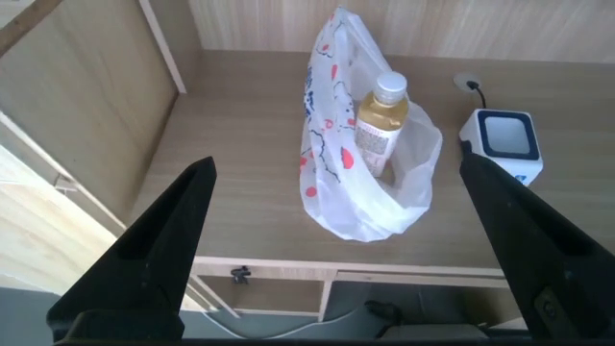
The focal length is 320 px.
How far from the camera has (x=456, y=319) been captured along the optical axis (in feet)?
3.559

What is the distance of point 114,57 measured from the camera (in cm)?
46.1

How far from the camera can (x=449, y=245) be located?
468mm

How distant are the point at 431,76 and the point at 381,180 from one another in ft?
1.019

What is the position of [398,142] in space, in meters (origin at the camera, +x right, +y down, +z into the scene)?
(0.156, -0.063, 0.534)

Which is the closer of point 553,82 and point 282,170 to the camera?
point 282,170

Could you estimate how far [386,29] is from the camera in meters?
0.656

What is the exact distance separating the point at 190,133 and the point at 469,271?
1.653 feet

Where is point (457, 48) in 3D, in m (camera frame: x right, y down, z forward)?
(0.330, -0.285, 0.686)

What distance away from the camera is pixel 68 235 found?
0.537 m

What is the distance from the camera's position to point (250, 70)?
0.681 metres

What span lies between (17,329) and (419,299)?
4.353 feet

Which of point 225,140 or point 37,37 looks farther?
point 225,140

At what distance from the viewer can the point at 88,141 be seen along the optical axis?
43.0 centimetres

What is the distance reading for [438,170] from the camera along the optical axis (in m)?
0.544

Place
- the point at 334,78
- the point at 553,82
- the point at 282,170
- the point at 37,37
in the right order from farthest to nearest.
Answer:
1. the point at 553,82
2. the point at 282,170
3. the point at 334,78
4. the point at 37,37

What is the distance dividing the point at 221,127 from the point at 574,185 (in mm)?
611

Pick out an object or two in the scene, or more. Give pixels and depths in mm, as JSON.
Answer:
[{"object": "table", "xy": [240, 144], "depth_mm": 568}, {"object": "bottle", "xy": [381, 119], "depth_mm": 419}, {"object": "shopping bag", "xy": [322, 135], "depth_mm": 471}, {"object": "white scanner", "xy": [504, 139], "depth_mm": 504}]
